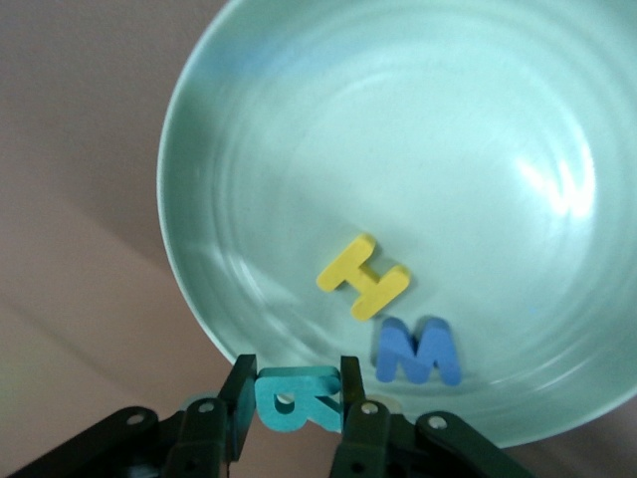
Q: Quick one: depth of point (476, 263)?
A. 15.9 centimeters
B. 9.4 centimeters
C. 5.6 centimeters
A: A. 15.9 centimeters
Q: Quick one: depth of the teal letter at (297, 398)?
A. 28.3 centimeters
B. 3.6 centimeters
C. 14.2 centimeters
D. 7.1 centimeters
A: C. 14.2 centimeters
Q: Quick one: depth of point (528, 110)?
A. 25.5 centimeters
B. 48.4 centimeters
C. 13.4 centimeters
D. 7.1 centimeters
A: C. 13.4 centimeters
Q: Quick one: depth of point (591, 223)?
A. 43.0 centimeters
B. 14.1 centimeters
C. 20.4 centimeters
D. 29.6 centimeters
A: B. 14.1 centimeters
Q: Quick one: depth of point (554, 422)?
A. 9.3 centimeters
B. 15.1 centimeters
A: B. 15.1 centimeters
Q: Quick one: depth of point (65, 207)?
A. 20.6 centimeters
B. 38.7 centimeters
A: A. 20.6 centimeters
